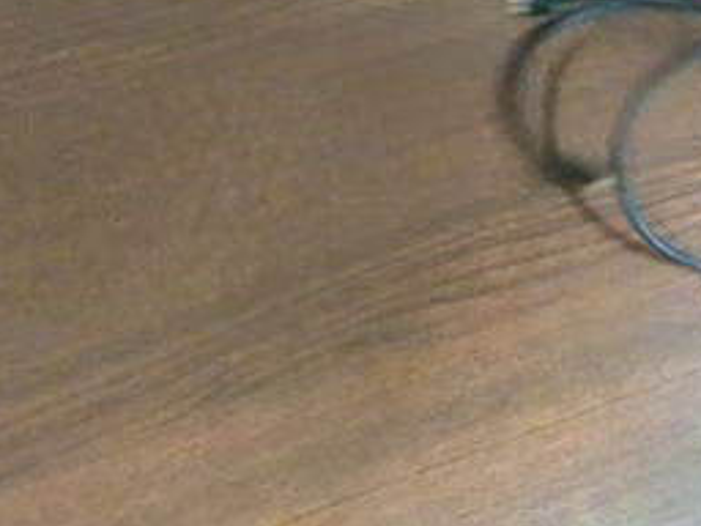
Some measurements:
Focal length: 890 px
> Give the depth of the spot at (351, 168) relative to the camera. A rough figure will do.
Roughly 45 cm from the viewpoint.
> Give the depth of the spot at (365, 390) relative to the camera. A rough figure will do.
Roughly 43 cm from the viewpoint.
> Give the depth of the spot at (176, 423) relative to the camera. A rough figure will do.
Roughly 41 cm from the viewpoint.
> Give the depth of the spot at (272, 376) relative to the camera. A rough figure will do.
Roughly 43 cm from the viewpoint.
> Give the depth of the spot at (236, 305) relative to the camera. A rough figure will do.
Roughly 43 cm from the viewpoint.
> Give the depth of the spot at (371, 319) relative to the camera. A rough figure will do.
Roughly 44 cm from the viewpoint.
